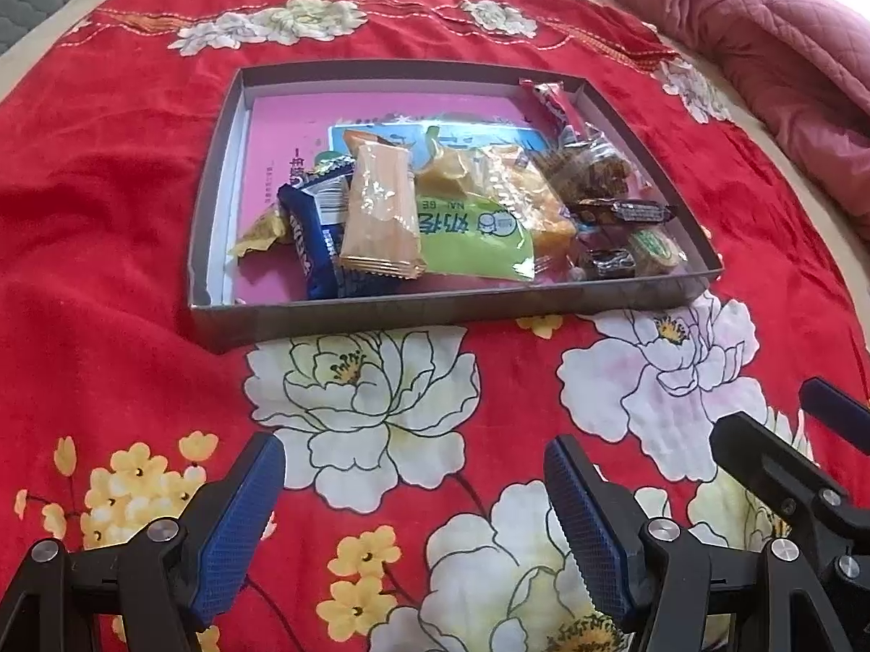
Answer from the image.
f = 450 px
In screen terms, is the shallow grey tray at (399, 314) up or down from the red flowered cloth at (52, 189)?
down

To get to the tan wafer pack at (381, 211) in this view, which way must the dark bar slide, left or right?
left

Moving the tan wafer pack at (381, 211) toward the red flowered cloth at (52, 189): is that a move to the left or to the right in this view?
left

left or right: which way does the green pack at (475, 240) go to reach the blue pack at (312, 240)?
left

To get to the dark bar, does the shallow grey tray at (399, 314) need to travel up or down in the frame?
up

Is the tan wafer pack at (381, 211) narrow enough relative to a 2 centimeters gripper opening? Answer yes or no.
No.

